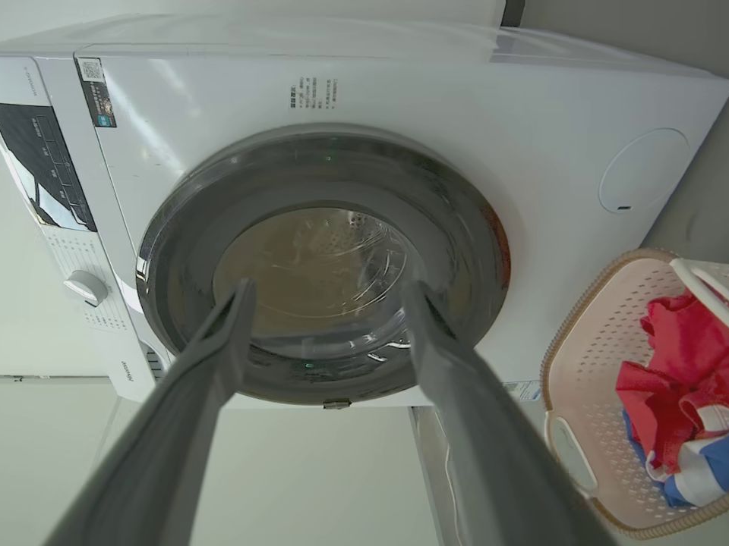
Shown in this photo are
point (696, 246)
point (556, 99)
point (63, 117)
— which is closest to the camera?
point (63, 117)

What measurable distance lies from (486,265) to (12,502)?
1.381 m

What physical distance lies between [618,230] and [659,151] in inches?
4.31

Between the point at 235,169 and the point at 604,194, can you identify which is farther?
the point at 604,194

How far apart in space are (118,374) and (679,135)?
2.893 feet

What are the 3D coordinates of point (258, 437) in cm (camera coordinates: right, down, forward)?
(-39.4, 60.8, 135.1)

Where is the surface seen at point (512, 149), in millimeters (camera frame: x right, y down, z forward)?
(164, -140, 438)

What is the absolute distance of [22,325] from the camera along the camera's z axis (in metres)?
1.177

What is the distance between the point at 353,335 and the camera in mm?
647

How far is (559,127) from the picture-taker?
1.414 feet

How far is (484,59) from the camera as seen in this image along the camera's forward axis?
0.378 metres

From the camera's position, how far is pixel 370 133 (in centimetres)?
36.6

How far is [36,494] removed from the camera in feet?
3.087

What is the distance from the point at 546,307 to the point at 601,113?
0.296 m

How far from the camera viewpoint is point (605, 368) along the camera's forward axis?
1.916 ft

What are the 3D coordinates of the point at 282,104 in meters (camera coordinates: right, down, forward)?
(-0.082, -0.170, 0.366)

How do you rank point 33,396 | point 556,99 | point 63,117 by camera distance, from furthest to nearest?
point 33,396, point 556,99, point 63,117

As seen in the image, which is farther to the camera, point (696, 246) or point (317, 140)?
point (696, 246)

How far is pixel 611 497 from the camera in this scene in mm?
482

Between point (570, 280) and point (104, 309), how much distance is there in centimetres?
69.4

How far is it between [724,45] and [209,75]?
60.2cm

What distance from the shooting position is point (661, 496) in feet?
1.591

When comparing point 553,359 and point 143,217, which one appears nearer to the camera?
point 143,217
